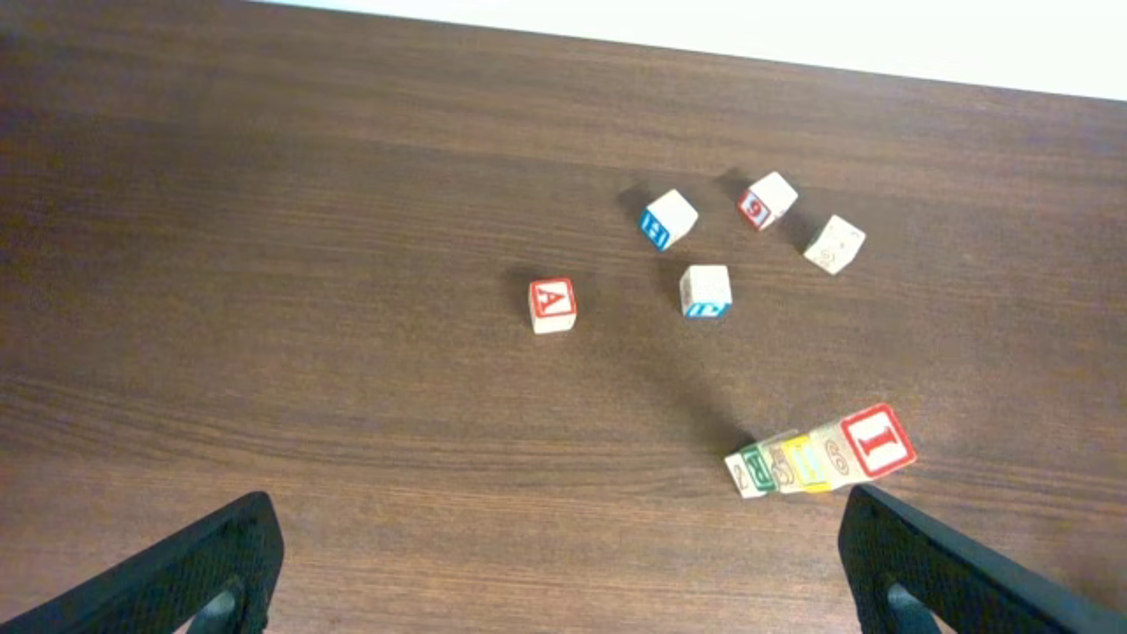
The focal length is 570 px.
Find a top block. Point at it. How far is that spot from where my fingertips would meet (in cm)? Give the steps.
Where the fingertips would meet: at (559, 521), depth: about 9.5 cm
Top block: at (671, 213), depth: about 45.4 cm
Ahead = object depth - fingertip depth = 45.4 - 9.5 = 35.9 cm
Right of the fingertips: about 8.5 cm
Down from the fingertips: about -11.7 cm
Distance = sqrt(ahead^2 + right^2 + down^2) = sqrt(35.9^2 + 8.5^2 + (-11.7)^2) = 38.7 cm
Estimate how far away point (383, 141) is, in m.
0.490
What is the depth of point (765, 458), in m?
0.356
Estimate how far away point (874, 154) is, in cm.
53.6
